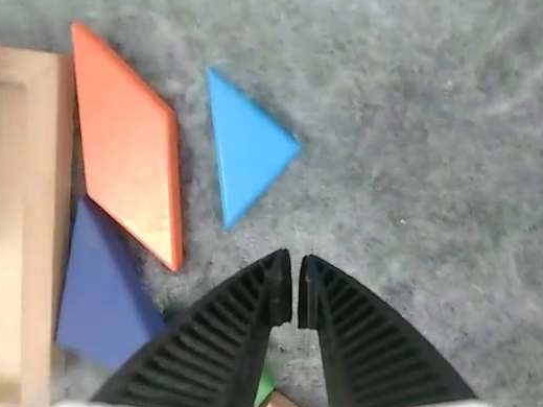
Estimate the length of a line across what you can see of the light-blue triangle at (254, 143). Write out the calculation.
Physical size ≈ 2.3 cm
Edge pixels: (215, 148), (295, 138)
Size in the image = √((295 - 215)² + (148 - 138)²) = 81 px
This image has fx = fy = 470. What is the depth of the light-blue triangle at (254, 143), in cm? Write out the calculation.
Distance from the camera = focal length · physical size / size in the image = 470 · 2.3 / 81 = 13.3 cm
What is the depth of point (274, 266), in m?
0.116
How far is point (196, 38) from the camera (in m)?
0.136
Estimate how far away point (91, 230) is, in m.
0.141
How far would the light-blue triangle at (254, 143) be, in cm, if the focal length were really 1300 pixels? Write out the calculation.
Distance from the camera = focal length · physical size / size in the image = 1300 · 2.3 / 81 = 36.9 cm
